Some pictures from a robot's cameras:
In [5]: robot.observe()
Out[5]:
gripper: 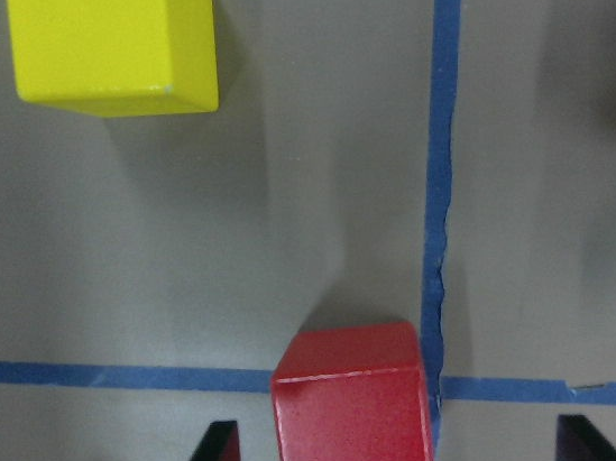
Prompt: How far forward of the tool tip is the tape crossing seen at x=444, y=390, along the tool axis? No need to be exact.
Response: About 5cm, forward only.

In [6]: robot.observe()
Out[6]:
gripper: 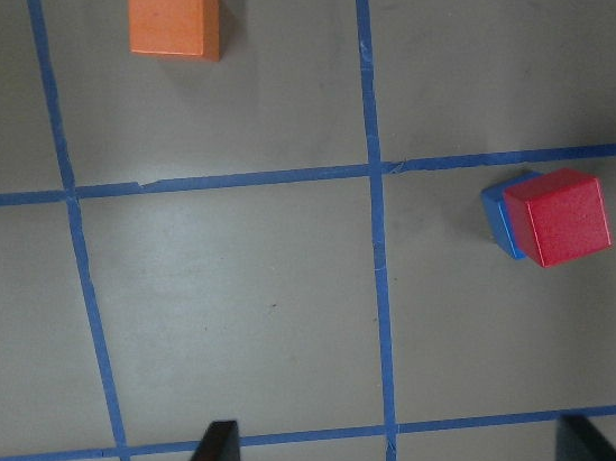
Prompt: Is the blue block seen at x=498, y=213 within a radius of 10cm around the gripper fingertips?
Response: Nope.

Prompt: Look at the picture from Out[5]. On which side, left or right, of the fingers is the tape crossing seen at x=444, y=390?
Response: That's right.

